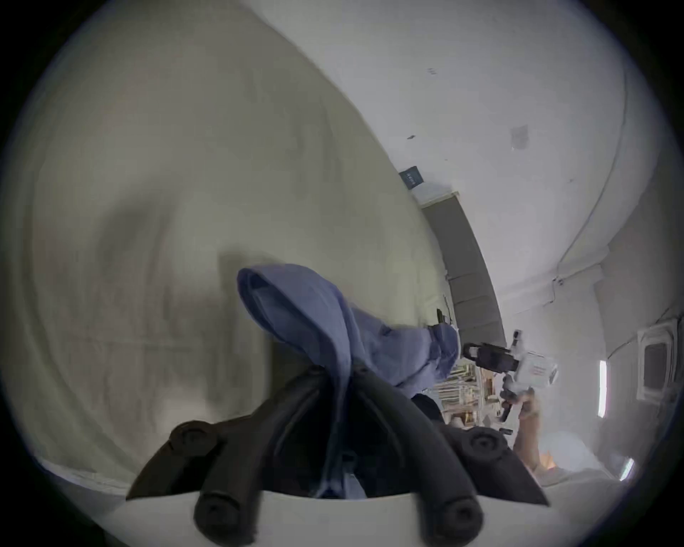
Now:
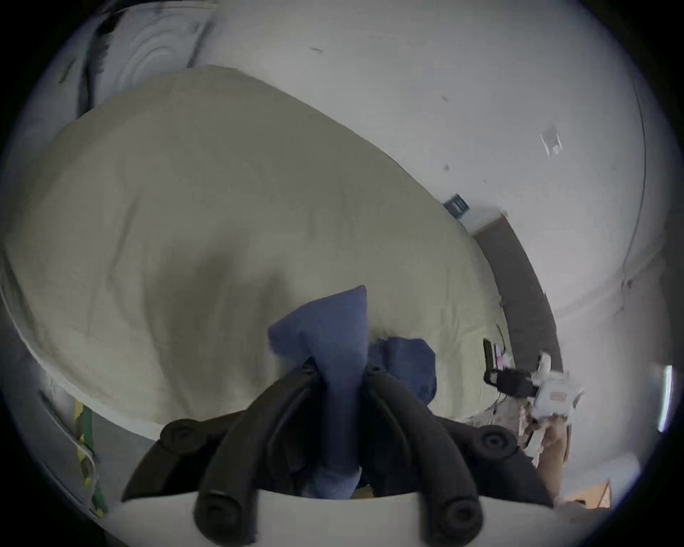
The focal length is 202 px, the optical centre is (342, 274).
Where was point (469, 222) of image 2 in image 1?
[420, 194]
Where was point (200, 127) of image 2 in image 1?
out of view
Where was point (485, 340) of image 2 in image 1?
[438, 310]
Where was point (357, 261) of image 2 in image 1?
[347, 202]
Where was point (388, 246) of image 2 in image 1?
[370, 195]
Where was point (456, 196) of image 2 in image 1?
[414, 168]
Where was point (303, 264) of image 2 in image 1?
[292, 186]
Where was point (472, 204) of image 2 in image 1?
[427, 179]
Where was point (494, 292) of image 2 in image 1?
[441, 266]
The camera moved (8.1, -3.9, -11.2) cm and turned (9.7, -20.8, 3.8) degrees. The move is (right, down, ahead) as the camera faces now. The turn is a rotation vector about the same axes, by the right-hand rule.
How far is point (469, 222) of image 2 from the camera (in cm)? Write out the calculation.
In image 1: (420, 194)
Lens distortion: too large to triangulate
Depth ≈ 133.2 cm
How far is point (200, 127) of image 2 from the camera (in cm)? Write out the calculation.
In image 1: out of view, so can't triangulate
Depth ≈ 30.3 cm
